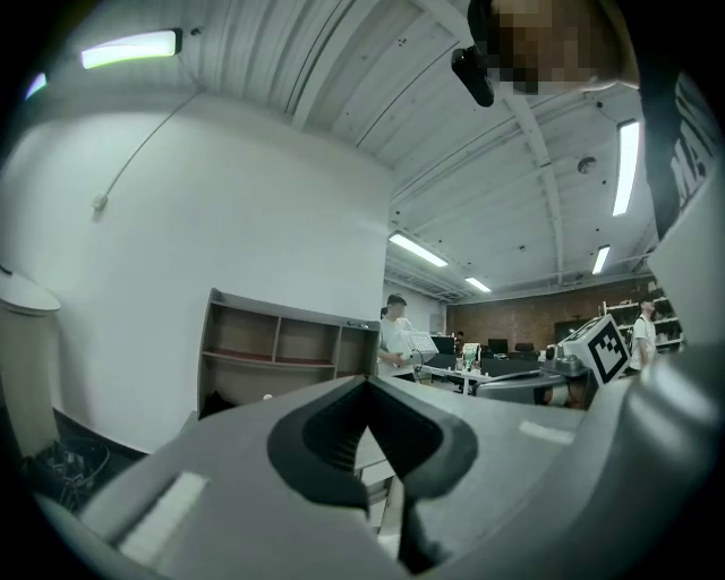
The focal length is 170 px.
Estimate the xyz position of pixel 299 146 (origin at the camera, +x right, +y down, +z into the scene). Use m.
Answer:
(-0.477, -1.073, 0.987)

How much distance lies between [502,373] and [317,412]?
2634mm

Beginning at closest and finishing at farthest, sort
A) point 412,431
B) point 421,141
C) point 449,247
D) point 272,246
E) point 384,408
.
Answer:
1. point 412,431
2. point 384,408
3. point 272,246
4. point 421,141
5. point 449,247

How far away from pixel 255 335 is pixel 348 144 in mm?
1672

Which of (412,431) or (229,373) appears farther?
(229,373)

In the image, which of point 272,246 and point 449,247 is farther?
point 449,247

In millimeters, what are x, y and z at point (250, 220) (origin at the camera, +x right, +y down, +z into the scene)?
(-613, -388, 783)

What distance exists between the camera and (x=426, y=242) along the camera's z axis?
9.179ft

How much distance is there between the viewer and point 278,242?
853 millimetres

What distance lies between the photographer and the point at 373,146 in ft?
4.31

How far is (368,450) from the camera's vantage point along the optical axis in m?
0.60

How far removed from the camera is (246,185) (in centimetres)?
77.6

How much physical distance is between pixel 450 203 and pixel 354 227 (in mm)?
1523

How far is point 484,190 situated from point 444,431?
2375mm

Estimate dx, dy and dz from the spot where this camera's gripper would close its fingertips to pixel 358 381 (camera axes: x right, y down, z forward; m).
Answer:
(-0.012, 0.005, -0.006)

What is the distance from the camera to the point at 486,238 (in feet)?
7.84

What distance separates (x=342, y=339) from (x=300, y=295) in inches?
14.02

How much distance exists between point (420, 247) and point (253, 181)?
6.385ft

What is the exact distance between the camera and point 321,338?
922 mm

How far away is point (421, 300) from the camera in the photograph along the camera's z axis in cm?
487.6

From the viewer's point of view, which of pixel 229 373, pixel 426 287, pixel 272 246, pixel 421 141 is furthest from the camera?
pixel 426 287

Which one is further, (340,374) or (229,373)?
(340,374)

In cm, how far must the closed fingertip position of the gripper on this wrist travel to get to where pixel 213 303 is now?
75.7

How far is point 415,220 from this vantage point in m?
2.29

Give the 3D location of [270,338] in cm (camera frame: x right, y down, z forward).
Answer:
(-47.1, 23.1, 77.4)

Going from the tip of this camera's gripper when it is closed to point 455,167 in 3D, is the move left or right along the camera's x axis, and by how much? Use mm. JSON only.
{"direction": "right", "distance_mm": 915}

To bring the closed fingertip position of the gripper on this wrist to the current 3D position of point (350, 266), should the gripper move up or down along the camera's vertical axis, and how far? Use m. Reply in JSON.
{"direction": "up", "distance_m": 0.216}
